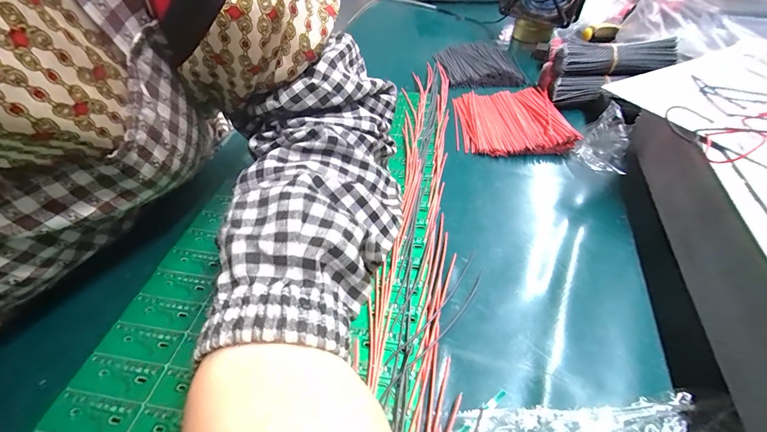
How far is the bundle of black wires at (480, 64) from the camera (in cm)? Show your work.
Edges: (433, 55), (526, 83)
Physical size: about 14.0 cm
Apparent size = sqrt((526 - 433)^2 + (83 - 55)^2) = 97 px
Focal length: about 340 px
Distance from the camera = focal length * physical size / apparent size = 340 * 14.0 / 97 = 49.1 cm
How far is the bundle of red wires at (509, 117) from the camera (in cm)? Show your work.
Edges: (462, 139), (581, 134)
Physical size: about 13.4 cm
Apparent size = sqrt((581 - 462)^2 + (139 - 134)^2) = 119 px
Distance from the camera = focal length * physical size / apparent size = 340 * 13.4 / 119 = 38.3 cm
